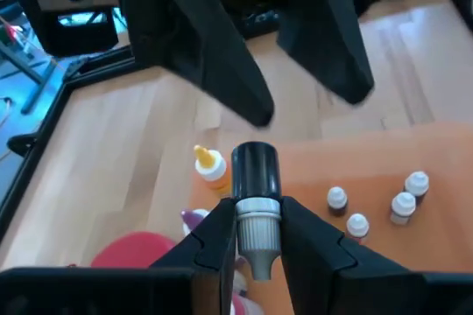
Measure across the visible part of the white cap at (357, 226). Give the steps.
Physical span ≈ 2.0 cm
Endpoints: (357, 213), (357, 236)
Span in the image = 236 - 213 = 23 px
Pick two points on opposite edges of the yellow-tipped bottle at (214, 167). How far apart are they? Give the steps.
Physical span ≈ 2.7 cm
Endpoints: (202, 177), (225, 160)
Span in the image = √((225 - 202)² + (177 - 160)²) = 29 px
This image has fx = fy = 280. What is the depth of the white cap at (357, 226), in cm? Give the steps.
Depth = focal length · physical span / span in the image = 280 · 2.0 / 23 = 24.3 cm
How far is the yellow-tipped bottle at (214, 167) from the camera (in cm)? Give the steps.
Depth = focal length · physical span / span in the image = 280 · 2.7 / 29 = 26.1 cm
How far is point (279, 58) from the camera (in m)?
0.46
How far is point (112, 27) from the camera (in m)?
0.14
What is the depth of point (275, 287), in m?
0.28
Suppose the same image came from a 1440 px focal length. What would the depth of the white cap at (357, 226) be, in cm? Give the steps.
Depth = focal length · physical span / span in the image = 1440 · 2.0 / 23 = 125.2 cm
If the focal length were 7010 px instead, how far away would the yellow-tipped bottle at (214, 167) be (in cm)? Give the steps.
Depth = focal length · physical span / span in the image = 7010 · 2.7 / 29 = 652.7 cm
